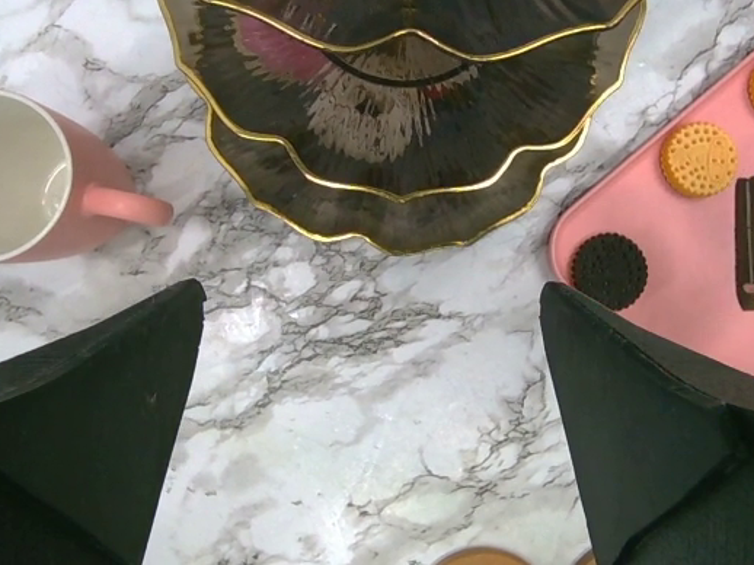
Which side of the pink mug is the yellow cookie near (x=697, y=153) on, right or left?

Right

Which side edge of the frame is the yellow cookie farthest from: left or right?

Left

